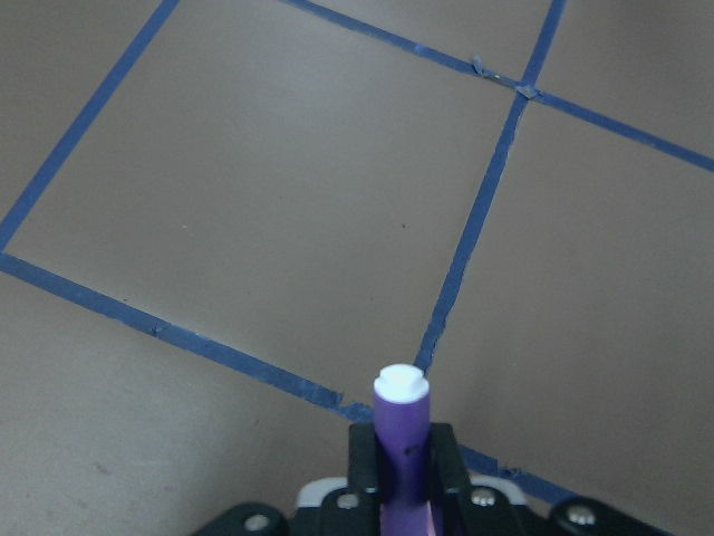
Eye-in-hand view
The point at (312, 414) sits 274 mm from the camera.
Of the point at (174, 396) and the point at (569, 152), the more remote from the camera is the point at (569, 152).
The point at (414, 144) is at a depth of 333 mm.
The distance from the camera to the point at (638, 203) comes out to 333 mm.
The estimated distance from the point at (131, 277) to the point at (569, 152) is 283 mm.
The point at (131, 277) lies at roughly 290 mm from the camera.
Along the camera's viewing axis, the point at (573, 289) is 310 mm out.
